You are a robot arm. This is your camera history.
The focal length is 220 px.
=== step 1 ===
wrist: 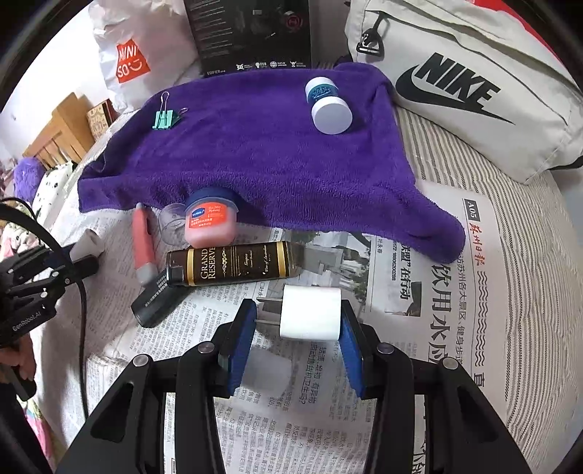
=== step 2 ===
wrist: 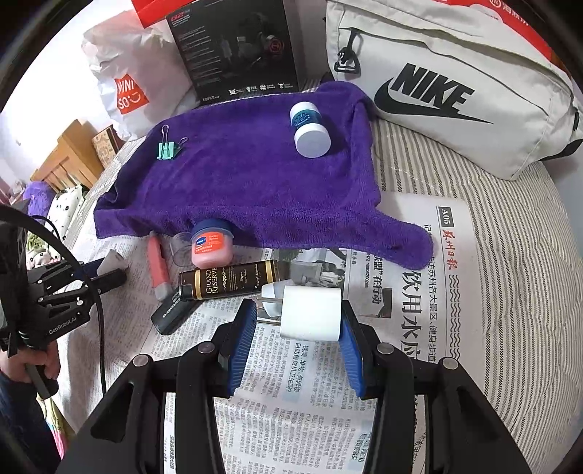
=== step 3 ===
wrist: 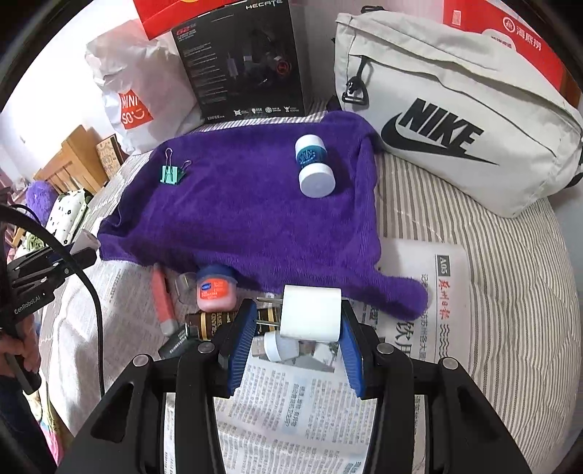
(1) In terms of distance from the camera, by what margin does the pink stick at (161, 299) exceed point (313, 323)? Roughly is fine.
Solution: about 9 cm
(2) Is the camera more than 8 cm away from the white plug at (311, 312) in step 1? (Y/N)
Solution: Y
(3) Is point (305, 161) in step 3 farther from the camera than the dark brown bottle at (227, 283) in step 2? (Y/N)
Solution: Y
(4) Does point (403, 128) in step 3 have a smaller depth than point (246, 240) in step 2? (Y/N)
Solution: N
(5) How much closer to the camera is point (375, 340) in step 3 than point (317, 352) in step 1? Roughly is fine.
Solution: 4 cm
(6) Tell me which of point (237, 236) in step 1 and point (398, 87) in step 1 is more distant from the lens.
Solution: point (398, 87) in step 1
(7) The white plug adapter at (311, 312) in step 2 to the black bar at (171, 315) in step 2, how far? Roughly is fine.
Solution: about 12 cm
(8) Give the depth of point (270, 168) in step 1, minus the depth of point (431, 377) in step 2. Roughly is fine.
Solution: 11 cm
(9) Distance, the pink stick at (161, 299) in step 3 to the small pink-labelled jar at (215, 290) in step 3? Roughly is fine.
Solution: about 7 cm
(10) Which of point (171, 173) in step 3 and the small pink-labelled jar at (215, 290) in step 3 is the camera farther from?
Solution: point (171, 173) in step 3
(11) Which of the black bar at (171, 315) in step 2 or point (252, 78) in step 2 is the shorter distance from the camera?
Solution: the black bar at (171, 315) in step 2
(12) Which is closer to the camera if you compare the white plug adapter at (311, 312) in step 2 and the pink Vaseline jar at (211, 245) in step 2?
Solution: the white plug adapter
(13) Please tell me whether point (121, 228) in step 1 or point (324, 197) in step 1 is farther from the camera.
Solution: point (121, 228) in step 1
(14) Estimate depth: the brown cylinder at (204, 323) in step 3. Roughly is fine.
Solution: about 16 cm
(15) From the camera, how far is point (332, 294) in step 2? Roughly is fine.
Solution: about 10 cm
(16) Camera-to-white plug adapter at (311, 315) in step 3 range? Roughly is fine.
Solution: about 10 cm
